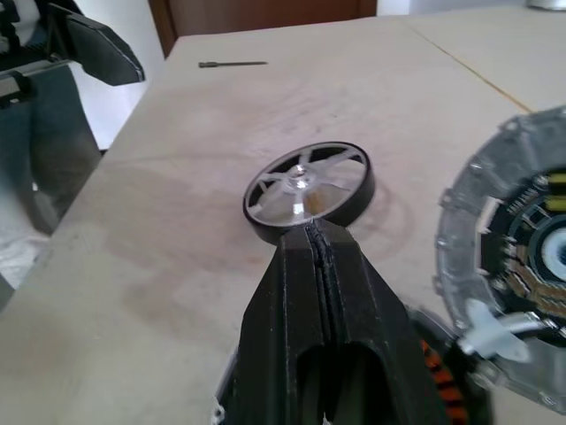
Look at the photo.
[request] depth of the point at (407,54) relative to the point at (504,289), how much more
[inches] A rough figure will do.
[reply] 13 in
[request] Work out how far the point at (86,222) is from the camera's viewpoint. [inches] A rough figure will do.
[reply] 10 in
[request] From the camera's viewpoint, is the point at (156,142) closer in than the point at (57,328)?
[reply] no
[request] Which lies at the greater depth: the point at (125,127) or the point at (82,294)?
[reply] the point at (125,127)
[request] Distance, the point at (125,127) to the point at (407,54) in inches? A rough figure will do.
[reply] 15 in
